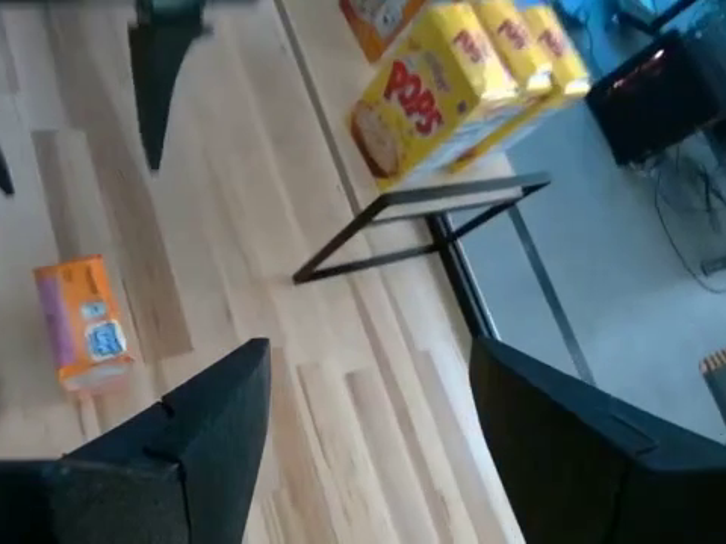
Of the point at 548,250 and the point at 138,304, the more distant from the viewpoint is the point at 548,250.
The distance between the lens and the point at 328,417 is 47.3 centimetres.
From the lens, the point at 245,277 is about 47.9 centimetres away.
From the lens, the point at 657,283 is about 252.6 centimetres away.
